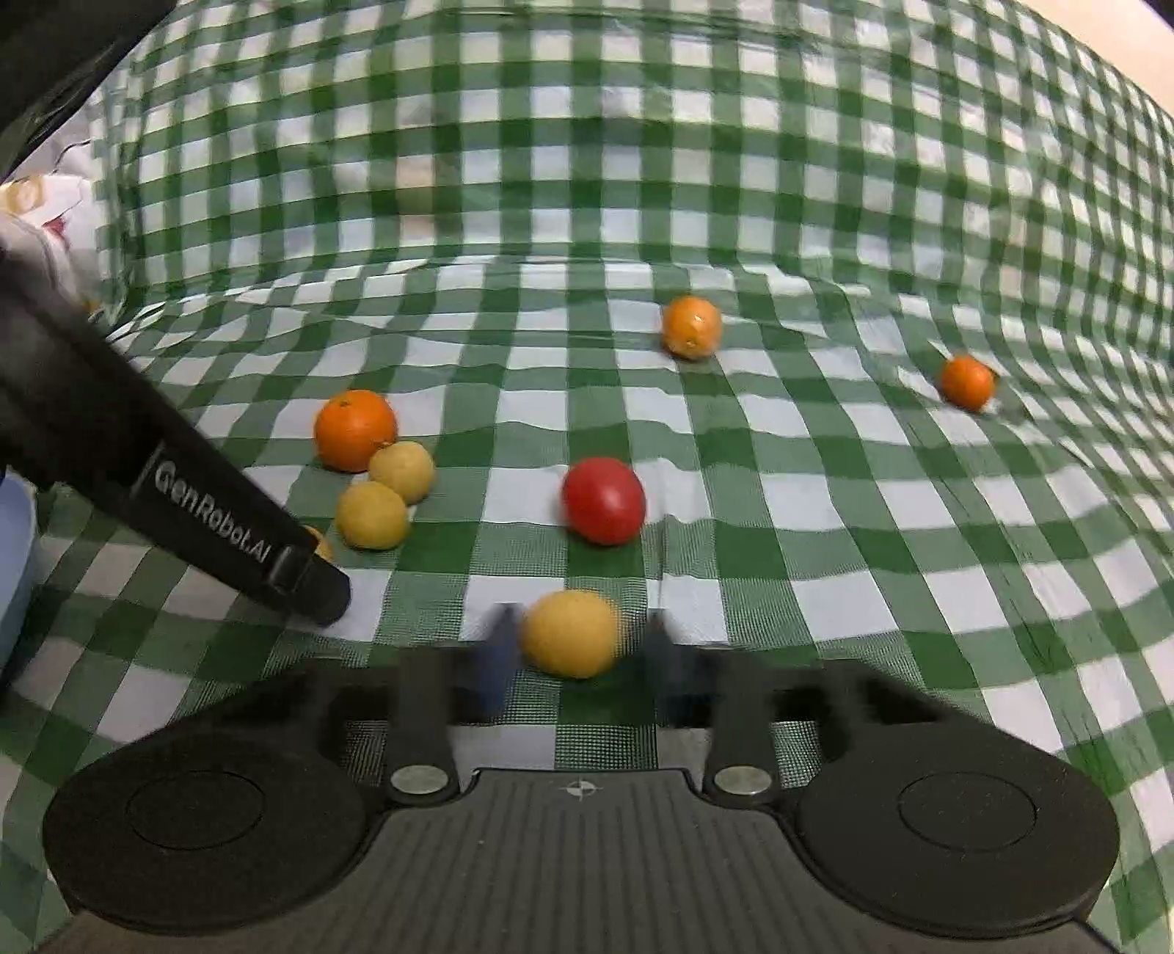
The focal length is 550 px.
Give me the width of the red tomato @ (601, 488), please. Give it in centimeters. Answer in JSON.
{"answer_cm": 2.9}
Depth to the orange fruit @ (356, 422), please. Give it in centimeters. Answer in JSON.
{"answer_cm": 21.9}
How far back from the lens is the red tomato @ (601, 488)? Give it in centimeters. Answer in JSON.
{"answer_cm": 19.2}
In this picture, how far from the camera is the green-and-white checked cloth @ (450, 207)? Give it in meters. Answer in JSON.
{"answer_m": 0.436}
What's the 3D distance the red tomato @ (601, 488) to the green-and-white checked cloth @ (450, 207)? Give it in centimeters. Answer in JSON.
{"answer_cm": 37.3}
